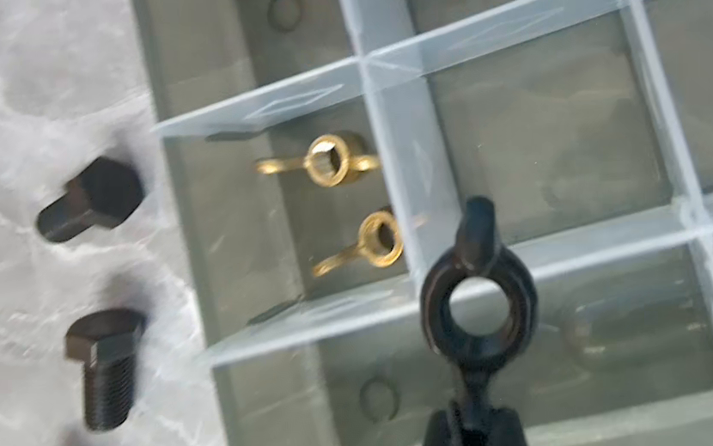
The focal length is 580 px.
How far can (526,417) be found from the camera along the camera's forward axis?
209mm

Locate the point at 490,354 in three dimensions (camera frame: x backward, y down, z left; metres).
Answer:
(-0.103, 0.021, -0.024)

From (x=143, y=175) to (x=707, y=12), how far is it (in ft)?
0.744

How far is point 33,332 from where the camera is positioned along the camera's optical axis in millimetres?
298

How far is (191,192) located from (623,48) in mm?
148

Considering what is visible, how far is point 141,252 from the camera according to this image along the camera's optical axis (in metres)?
0.269

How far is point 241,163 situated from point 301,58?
43 mm

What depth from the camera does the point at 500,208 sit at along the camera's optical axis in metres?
0.200

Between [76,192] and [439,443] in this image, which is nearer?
[439,443]

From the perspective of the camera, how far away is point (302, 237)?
0.769 ft

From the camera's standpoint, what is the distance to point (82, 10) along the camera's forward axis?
268 mm

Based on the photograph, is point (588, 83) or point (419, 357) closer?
point (588, 83)

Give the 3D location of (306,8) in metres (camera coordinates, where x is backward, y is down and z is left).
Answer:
(-0.222, -0.078, 0.019)

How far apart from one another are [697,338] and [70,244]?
0.835 ft

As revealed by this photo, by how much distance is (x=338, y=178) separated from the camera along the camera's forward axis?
0.212 metres

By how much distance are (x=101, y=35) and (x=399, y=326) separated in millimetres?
172

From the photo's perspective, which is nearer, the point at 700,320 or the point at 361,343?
the point at 700,320

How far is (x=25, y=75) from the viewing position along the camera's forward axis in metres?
0.285

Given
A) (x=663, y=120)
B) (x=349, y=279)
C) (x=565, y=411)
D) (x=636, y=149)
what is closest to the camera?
(x=663, y=120)

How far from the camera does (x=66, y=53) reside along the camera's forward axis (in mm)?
274

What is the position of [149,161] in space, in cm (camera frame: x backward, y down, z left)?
(-26.3, -2.6, 8.2)

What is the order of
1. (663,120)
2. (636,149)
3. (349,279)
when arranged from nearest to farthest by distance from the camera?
(663,120)
(636,149)
(349,279)

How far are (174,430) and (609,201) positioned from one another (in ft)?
0.640
